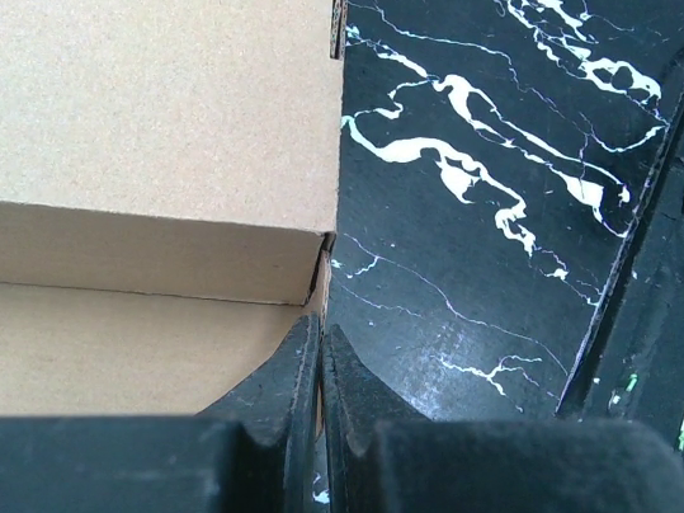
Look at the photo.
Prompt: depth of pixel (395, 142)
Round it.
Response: I'd estimate 9 in.

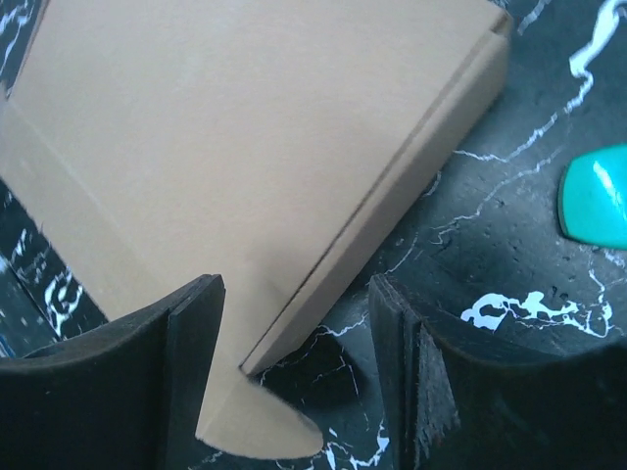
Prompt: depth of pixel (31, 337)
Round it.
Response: I'd estimate 15 in.

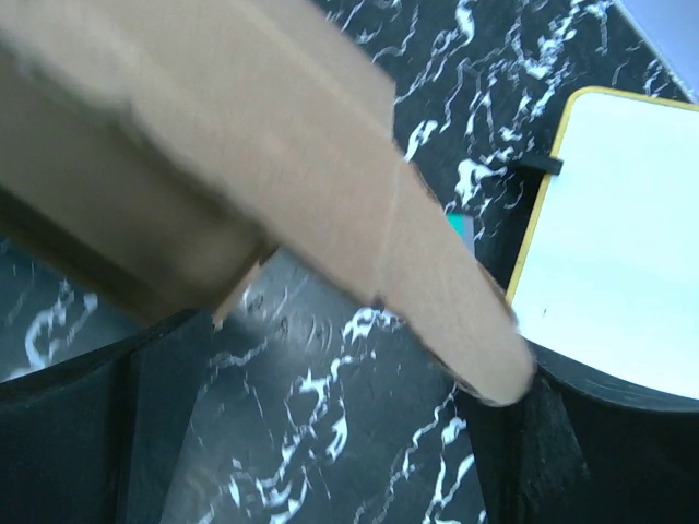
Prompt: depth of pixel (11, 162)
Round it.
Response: I'd estimate 9 in.

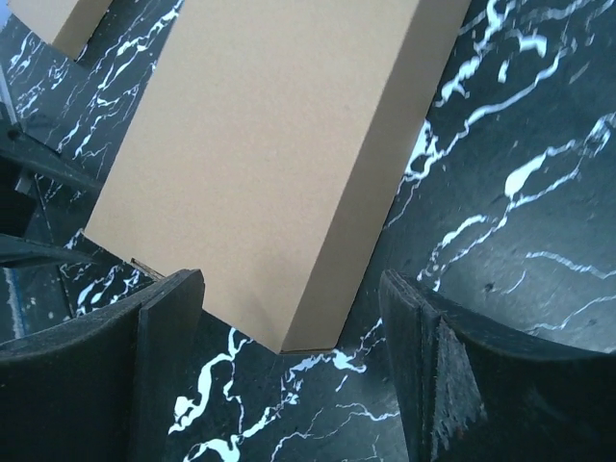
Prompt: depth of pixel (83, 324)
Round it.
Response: I'd estimate 3 in.

